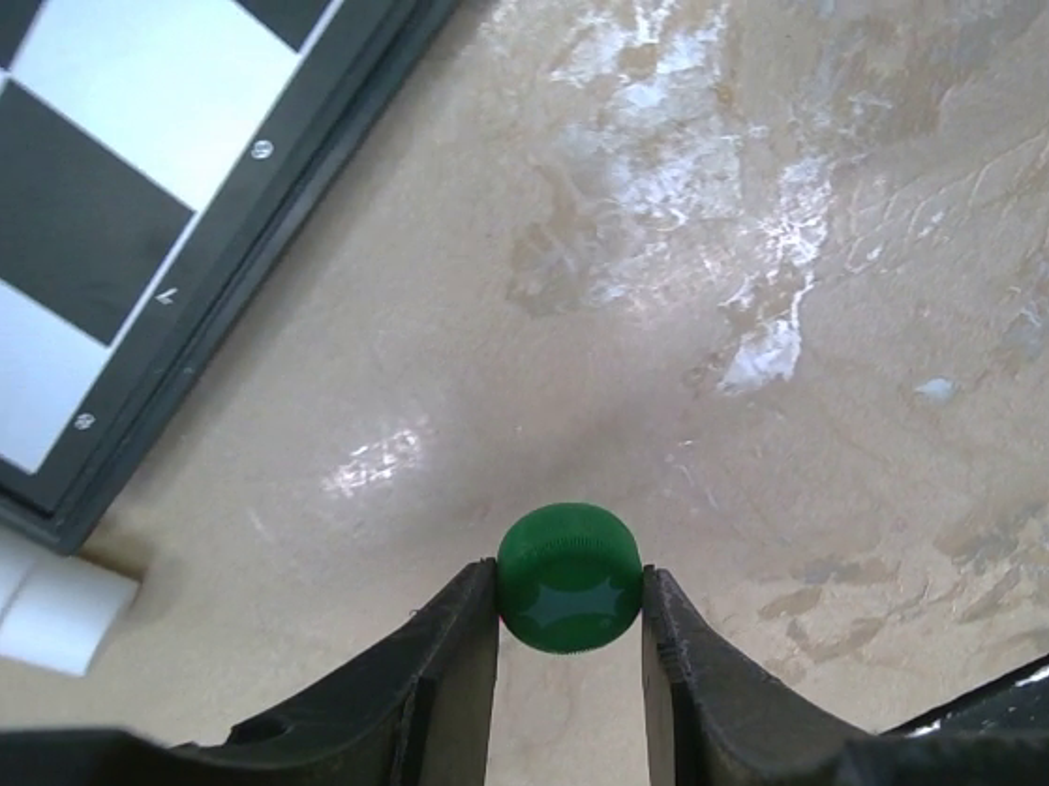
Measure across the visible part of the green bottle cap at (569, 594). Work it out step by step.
Actual span: about 3.0 cm
Opposite edges: (569, 503), (569, 651)
Apparent span = 651 - 503 = 148 px
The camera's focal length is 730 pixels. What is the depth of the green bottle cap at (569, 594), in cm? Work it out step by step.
Distance = focal length * actual span / apparent span = 730 * 3.0 / 148 = 14.8 cm
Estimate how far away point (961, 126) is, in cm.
16.4
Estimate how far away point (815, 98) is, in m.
0.159
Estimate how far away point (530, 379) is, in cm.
18.0
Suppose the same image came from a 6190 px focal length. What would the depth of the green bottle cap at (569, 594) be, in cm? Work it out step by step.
Distance = focal length * actual span / apparent span = 6190 * 3.0 / 148 = 125.5 cm
